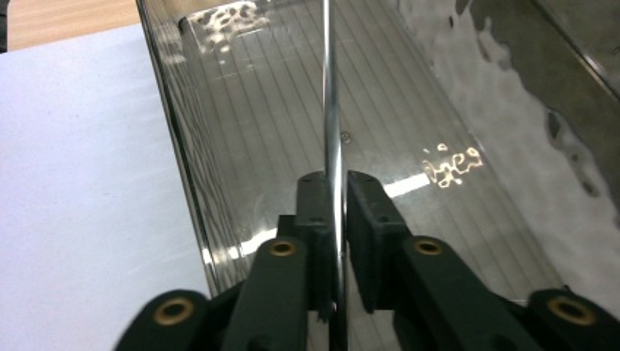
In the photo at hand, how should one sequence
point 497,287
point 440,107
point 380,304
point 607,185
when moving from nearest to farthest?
point 380,304 → point 607,185 → point 497,287 → point 440,107

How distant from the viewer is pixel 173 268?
160 mm

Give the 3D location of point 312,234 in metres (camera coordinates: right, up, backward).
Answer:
(0.001, -0.014, -0.078)

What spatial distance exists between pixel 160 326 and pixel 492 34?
0.587ft

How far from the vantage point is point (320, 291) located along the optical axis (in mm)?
78

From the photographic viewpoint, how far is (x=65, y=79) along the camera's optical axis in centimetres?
20.1

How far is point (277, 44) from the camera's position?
0.21m

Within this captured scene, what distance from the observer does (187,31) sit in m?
0.22

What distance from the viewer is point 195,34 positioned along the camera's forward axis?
0.21 m

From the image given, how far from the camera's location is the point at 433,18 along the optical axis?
7.51 inches

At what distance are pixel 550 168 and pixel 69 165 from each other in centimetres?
25.1

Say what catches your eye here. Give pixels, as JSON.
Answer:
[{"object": "metal chopstick", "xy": [331, 110]}]

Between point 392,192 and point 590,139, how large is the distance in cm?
8.6

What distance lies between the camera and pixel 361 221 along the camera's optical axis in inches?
3.20

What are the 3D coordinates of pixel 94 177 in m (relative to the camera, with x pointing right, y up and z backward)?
(-0.121, -0.001, -0.177)

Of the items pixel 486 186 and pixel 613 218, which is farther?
pixel 486 186

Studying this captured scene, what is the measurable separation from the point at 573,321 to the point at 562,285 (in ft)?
0.46

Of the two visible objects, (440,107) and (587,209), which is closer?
(587,209)
